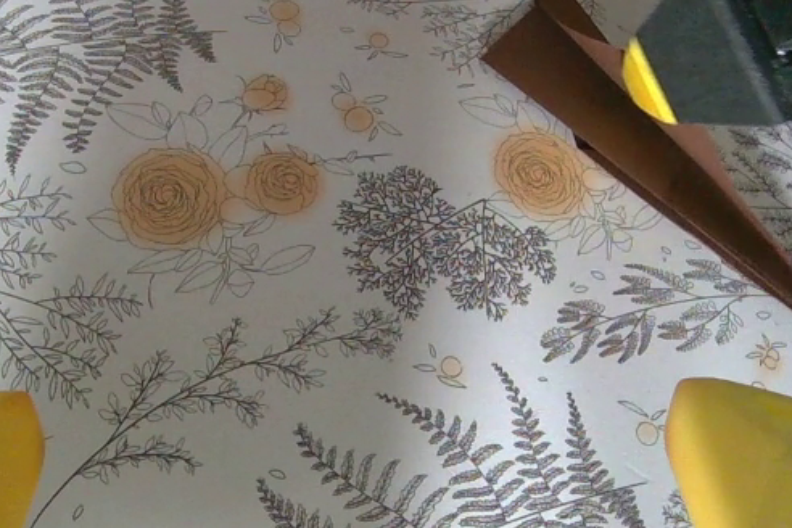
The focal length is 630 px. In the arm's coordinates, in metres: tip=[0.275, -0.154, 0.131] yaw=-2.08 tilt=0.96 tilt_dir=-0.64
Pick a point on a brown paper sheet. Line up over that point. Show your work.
Brown paper sheet: pixel (557, 58)
Where the gripper would land: (282, 473)
Error right in the image ≈ 0.120 m
Error up in the image ≈ 0.173 m
Image right, in the arm's axes = (cos(yaw), sin(yaw)) = (cos(-2.08), sin(-2.08)) = (-0.487, -0.873)
Image up, in the arm's axes = (-sin(yaw), cos(yaw)) = (0.873, -0.487)
Move = error right × image right + error up × image up = 0.120 × (-0.487, -0.873) + 0.173 × (0.873, -0.487) = (0.093, -0.189) m
New position = tip + move = (0.275, -0.154) + (0.093, -0.189) = (0.368, -0.343) m
Length of the move = √(0.093² + (-0.189)²) = 0.211 m
Lined up already (within 0.02 m)? 0.211 ≥ 0.02, so no
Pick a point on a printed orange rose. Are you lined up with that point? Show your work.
Printed orange rose: pixel (168, 193)
Where the gripper would land: (282, 473)
Error right in the image ≈ -0.044 m
Error up in the image ≈ 0.092 m
Image right, in the arm's axes = (cos(yaw), sin(yaw)) = (cos(-2.08), sin(-2.08)) = (-0.487, -0.873)
Image up, in the arm's axes = (-sin(yaw), cos(yaw)) = (0.873, -0.487)
Move = error right × image right + error up × image up = -0.044 × (-0.487, -0.873) + 0.092 × (0.873, -0.487) = (0.102, -0.006) m
New position = tip + move = (0.275, -0.154) + (0.102, -0.006) = (0.377, -0.160) m
Length of the move = √(0.102² + (-0.006)²) = 0.102 m
Lined up (within 0.02 m)? 0.102 ≥ 0.02, so no
